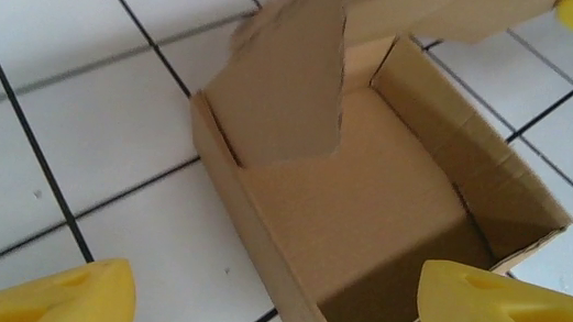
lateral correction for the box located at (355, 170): Right
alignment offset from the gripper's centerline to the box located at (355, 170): 2.1 inches right, then 3.2 inches down
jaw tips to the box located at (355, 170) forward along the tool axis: 6.8 inches
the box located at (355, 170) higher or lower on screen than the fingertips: Higher
